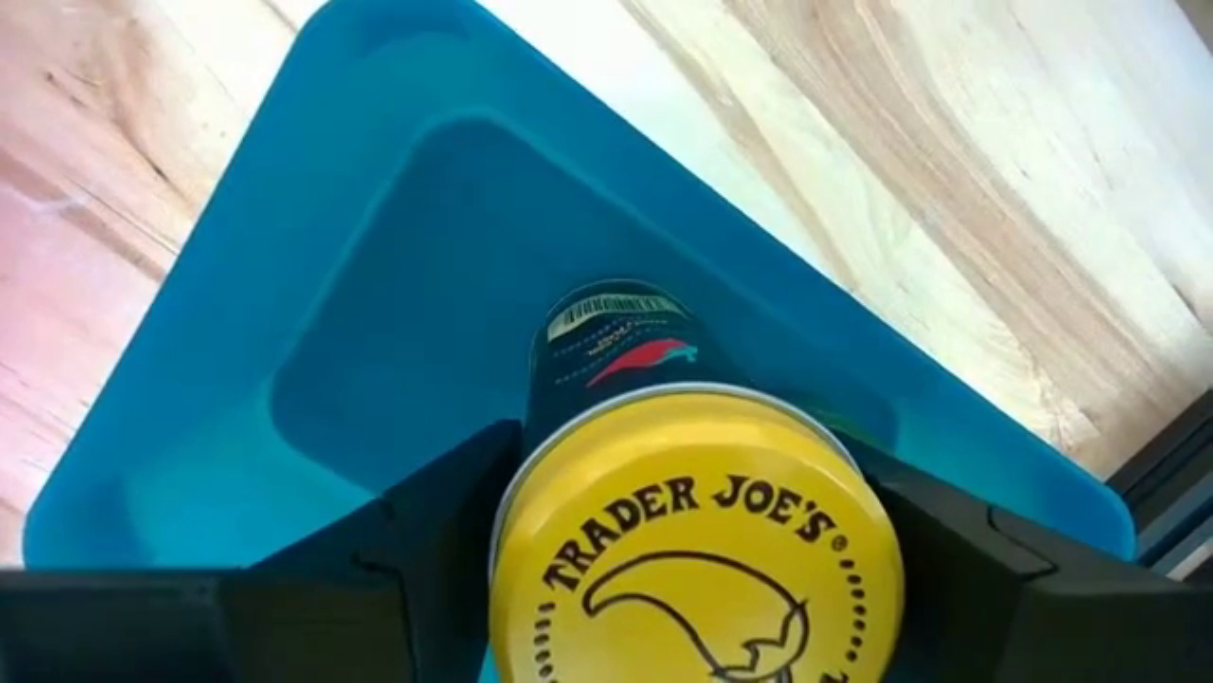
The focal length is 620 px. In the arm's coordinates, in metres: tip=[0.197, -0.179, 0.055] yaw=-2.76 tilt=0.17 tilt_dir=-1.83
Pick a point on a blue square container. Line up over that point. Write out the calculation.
Blue square container: at (361, 361)
Where the gripper would land: (667, 450)
Offset right in the image: about -0.071 m
Offset up in the image: about 0.000 m
Image right, in the arm's axes = (cos(yaw), sin(yaw)) = (cos(-2.76), sin(-2.76)) = (-0.928, -0.372)
Image up, in the arm's axes = (-sin(yaw), cos(yaw)) = (0.372, -0.928)
Move = offset right * image right + offset up * image up = -0.071 * (-0.928, -0.372) + 0.000 * (0.372, -0.928) = (0.066, 0.026) m
Target = tip + move = (0.197, -0.179) + (0.066, 0.026) = (0.263, -0.153) m
Distance to move = sqrt(0.066^2 + 0.026^2) = 0.071 m
Lined up already (within 0.02 m)? 0.071 >= 0.02, so no
